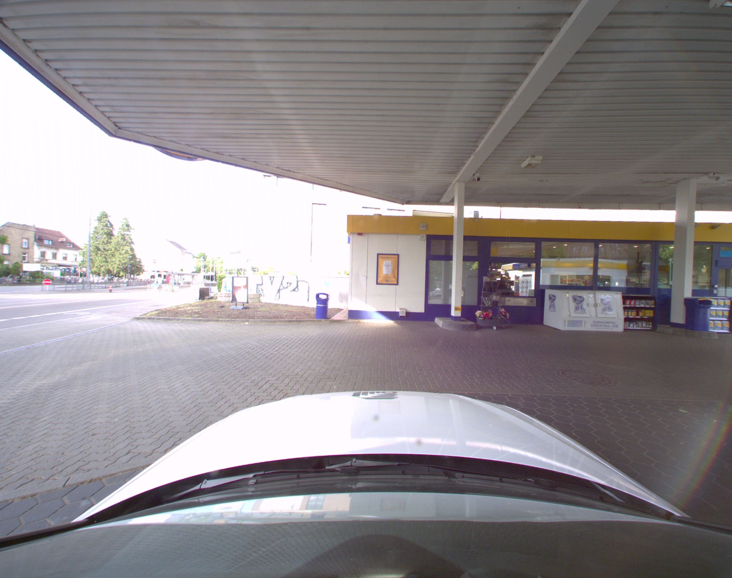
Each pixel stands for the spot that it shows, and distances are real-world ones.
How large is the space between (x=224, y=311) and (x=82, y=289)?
31848 millimetres

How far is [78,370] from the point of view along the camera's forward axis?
16.2 ft

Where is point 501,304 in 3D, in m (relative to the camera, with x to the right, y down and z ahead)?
(4.33, 0.55, 9.05)

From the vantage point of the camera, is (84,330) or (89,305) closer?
(84,330)

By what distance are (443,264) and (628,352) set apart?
16.8 feet

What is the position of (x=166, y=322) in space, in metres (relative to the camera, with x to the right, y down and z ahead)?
(-7.74, 1.30, 10.36)

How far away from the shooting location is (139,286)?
4381 cm

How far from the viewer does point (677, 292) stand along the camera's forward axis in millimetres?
8338

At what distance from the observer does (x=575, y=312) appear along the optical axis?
820 cm

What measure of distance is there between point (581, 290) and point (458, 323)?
13.5 ft

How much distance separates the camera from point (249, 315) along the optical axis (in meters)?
10.5

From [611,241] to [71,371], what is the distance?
1434cm

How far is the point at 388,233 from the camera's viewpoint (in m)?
9.24

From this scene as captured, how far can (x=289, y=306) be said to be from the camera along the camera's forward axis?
15.9m

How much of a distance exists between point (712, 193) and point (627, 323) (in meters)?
5.59

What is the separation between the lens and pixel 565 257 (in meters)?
14.1

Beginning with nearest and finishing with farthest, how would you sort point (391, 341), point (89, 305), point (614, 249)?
point (391, 341) → point (614, 249) → point (89, 305)

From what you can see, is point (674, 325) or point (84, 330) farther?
point (84, 330)

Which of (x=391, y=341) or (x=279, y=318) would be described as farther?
(x=279, y=318)

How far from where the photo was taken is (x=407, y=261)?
9.34 metres

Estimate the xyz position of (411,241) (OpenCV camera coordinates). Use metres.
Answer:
(1.37, -1.56, 9.35)

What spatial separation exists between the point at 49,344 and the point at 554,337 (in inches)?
520

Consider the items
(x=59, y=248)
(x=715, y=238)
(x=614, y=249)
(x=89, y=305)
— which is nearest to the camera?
(x=715, y=238)
